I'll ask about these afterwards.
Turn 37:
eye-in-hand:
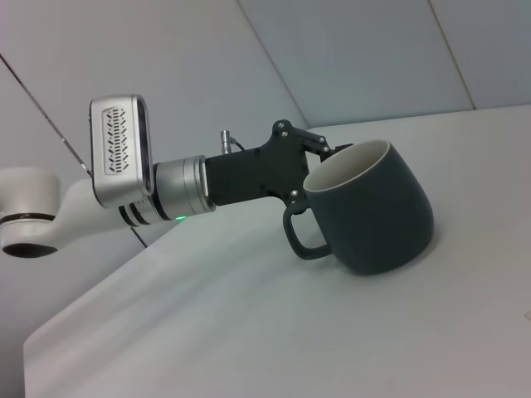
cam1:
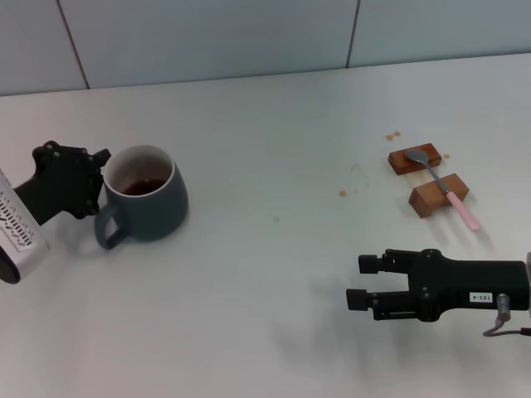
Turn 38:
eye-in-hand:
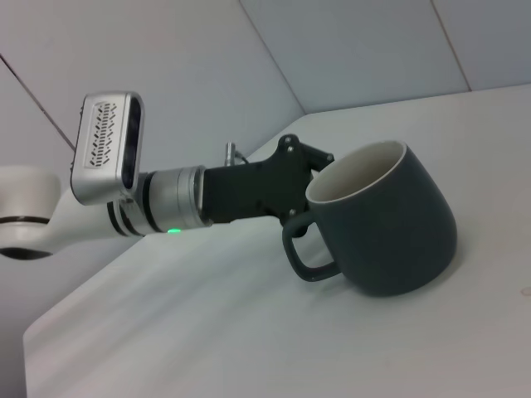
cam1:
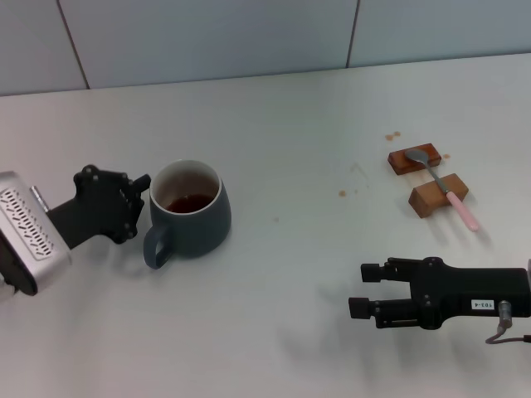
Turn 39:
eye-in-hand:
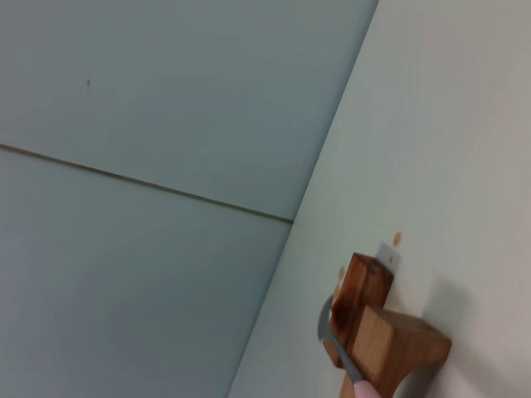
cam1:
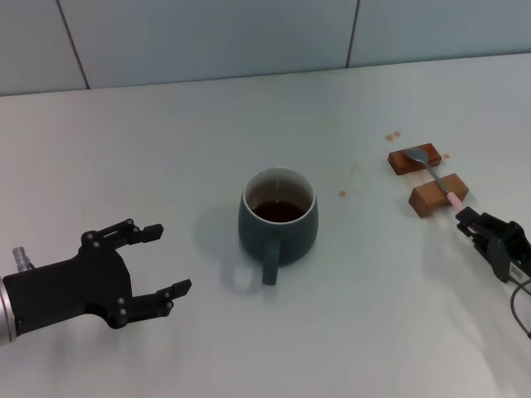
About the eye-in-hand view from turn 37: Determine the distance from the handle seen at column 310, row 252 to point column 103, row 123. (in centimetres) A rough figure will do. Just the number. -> 22
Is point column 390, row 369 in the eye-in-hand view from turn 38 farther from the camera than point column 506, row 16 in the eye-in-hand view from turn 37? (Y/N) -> N
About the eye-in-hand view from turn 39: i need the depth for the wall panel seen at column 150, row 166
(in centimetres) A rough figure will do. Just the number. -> 49
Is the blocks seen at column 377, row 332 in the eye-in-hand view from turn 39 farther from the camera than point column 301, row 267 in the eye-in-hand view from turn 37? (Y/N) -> N
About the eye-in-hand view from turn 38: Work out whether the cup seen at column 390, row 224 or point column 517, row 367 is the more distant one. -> cup seen at column 390, row 224
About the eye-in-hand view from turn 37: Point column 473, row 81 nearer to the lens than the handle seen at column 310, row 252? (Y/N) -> N
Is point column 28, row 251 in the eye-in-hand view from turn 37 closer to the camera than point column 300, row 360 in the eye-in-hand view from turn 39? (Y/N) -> N
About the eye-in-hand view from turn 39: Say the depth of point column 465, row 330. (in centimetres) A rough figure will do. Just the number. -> 22
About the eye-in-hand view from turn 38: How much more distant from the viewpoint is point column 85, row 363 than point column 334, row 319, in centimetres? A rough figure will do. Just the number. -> 17
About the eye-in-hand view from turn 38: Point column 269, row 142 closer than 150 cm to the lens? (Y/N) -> Y
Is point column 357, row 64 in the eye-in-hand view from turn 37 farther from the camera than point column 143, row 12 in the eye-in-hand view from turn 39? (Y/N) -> Y
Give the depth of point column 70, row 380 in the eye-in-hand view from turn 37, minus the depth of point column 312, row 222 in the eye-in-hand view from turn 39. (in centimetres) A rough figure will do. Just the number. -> 9
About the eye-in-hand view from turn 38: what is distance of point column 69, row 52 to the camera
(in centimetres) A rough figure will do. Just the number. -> 76
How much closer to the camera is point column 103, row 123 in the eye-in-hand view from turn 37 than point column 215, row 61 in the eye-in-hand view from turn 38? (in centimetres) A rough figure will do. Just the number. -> 44
